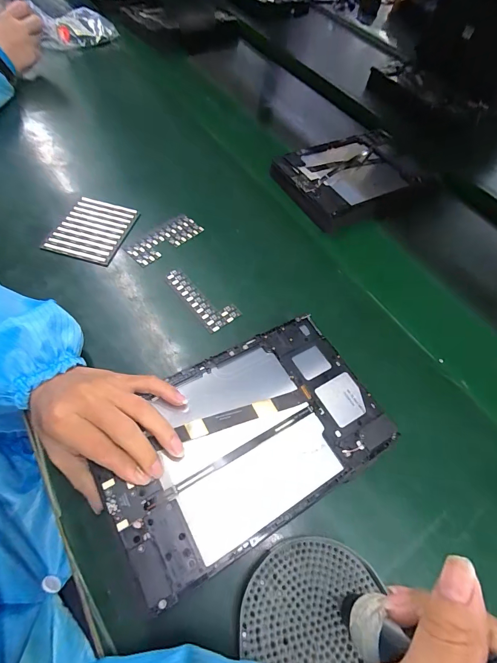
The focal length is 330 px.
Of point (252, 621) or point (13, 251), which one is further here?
point (13, 251)

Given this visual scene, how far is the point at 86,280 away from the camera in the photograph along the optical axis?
396 millimetres

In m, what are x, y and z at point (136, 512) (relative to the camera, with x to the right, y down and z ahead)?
(-0.084, 0.135, 0.246)

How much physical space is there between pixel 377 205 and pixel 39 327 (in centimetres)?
46.9

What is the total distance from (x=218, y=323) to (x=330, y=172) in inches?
11.93

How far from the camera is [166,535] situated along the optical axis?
241 mm

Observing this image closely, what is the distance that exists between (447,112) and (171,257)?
740 millimetres

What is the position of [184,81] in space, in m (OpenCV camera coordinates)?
(-0.132, -0.512, 0.676)

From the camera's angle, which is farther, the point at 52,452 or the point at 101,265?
the point at 101,265

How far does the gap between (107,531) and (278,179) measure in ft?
1.601

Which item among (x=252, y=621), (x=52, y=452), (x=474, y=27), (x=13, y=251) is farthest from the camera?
(x=474, y=27)

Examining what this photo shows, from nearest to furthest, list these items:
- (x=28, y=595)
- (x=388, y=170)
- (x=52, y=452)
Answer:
1. (x=52, y=452)
2. (x=28, y=595)
3. (x=388, y=170)

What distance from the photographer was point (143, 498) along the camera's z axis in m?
0.251

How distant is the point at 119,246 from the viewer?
1.368ft

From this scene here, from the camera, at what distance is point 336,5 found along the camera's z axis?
3.501ft

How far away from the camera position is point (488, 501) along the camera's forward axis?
0.298m

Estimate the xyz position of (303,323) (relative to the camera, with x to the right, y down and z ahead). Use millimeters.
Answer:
(58, -8, 349)

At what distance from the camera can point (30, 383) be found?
10.92 inches

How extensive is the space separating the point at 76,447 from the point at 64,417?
2.4 centimetres

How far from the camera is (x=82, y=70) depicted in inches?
26.91

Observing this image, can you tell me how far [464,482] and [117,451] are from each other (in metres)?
0.308

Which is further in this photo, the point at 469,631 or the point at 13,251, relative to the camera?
the point at 13,251

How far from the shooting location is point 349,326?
1.252 feet
